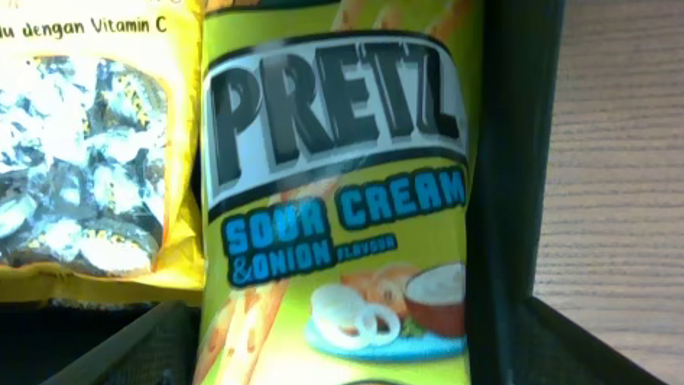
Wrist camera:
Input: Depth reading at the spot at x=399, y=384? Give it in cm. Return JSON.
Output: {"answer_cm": 11.5}
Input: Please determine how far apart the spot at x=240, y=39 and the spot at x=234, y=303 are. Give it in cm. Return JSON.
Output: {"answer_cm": 6.6}
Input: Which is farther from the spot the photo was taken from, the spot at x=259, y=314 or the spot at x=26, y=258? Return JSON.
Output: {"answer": "spot at x=26, y=258"}
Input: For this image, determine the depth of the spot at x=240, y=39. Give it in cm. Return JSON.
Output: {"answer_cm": 12.0}
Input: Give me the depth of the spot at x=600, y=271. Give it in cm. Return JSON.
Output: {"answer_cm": 18.3}
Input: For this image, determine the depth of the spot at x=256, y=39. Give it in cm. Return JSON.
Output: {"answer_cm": 11.9}
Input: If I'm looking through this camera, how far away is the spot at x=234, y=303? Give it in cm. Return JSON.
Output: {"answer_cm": 11.6}
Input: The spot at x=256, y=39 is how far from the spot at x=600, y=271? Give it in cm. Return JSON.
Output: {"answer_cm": 15.5}
